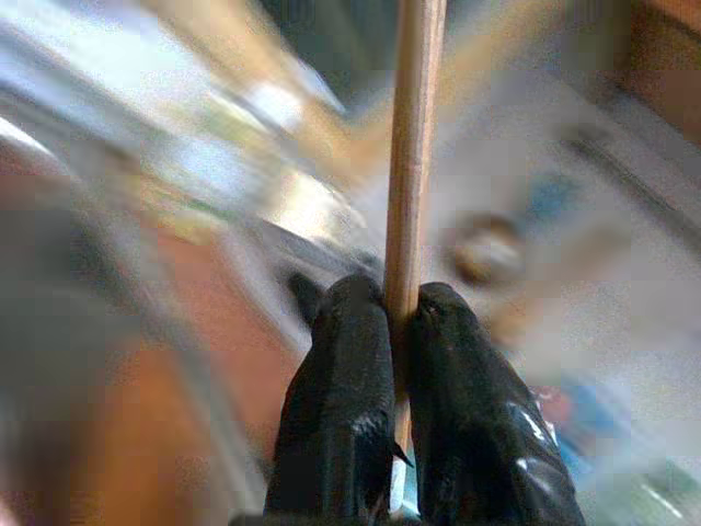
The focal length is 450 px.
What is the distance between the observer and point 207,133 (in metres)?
0.351

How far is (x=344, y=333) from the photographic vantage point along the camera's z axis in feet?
0.232

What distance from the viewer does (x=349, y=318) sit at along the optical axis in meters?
0.075

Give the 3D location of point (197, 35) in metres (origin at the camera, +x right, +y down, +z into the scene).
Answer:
(-0.151, -0.222, 0.420)

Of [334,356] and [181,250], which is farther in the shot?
[181,250]

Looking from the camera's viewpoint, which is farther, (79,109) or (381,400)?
(79,109)

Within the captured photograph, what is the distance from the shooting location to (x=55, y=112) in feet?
1.129

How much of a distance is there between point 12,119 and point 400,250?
0.348 m

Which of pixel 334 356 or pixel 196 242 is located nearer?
pixel 334 356

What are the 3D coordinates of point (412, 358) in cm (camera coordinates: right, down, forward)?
(1.1, 1.7, 8.3)

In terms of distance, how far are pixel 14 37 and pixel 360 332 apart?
397 mm

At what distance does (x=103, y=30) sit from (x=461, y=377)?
0.424 m

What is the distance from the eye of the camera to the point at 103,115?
38.8cm

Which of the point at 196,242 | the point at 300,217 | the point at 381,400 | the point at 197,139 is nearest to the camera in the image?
the point at 381,400

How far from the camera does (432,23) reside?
0.246ft

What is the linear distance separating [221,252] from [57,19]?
22.5 cm

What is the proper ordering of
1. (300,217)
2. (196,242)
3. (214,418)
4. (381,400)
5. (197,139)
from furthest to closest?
(300,217) > (196,242) > (197,139) > (214,418) > (381,400)

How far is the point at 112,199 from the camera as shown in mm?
350

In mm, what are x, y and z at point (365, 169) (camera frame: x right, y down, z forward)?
(18, -174, 793)

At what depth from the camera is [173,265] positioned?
14.41 inches

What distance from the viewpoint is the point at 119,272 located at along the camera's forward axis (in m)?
0.296

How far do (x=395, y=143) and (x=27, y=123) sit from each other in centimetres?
34.8

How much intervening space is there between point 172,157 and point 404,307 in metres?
0.321
